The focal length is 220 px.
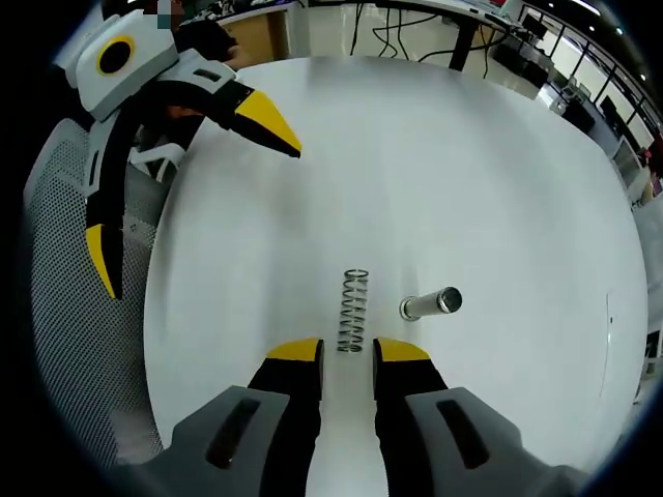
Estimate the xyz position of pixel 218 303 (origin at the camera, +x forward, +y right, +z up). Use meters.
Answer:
(0.134, -0.086, -0.042)

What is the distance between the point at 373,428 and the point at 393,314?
0.080 m

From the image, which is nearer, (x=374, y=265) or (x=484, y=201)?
(x=374, y=265)

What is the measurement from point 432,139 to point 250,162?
0.179 metres

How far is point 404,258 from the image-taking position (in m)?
0.145

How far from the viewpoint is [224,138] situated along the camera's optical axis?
19.7cm

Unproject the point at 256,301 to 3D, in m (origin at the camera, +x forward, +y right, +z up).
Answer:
(0.135, -0.055, -0.038)

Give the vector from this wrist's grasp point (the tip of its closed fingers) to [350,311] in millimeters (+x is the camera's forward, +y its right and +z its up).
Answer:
(7, 3, 20)

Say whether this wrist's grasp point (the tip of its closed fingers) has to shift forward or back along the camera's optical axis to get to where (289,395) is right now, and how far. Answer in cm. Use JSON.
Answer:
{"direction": "back", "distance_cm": 6.0}

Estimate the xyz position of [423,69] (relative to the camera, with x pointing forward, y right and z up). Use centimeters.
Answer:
(26.4, 14.1, 29.5)

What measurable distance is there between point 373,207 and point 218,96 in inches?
5.19

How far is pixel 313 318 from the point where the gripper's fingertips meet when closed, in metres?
0.026

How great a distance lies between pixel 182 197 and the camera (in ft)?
0.559

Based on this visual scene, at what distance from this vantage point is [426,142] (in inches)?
7.42

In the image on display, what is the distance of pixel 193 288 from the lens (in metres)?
0.138

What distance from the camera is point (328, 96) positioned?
21.9 cm

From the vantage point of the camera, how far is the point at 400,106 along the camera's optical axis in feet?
0.695

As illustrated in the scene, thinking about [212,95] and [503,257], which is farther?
[503,257]

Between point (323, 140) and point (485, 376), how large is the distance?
23.9cm

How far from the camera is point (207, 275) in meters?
0.141

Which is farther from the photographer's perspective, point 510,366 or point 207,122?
point 207,122

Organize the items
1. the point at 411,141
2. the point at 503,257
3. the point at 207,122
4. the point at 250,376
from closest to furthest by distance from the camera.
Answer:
the point at 250,376 < the point at 503,257 < the point at 411,141 < the point at 207,122

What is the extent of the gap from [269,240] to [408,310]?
0.104m

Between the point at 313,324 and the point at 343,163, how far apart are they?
129 mm

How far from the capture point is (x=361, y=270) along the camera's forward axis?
0.466 ft

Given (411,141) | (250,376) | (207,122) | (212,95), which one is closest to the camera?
(212,95)

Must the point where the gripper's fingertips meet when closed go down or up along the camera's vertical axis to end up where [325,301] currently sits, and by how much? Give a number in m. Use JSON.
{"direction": "up", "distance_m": 0.025}
